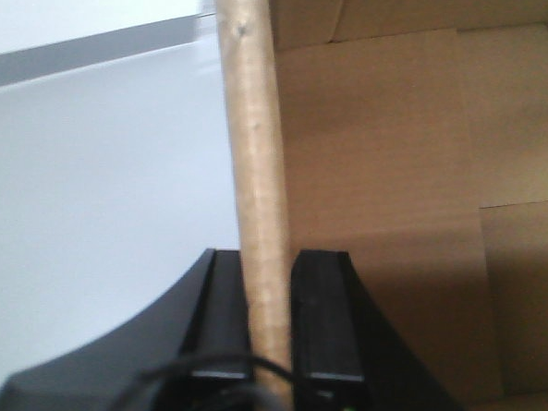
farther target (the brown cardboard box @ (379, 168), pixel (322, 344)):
the brown cardboard box @ (379, 168)
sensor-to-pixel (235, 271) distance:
10.2cm
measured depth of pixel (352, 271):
10.1cm
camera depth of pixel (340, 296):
9.1cm
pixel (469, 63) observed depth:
32.5cm
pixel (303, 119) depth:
31.7cm
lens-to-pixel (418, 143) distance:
31.2cm
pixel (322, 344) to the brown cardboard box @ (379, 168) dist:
24.3cm
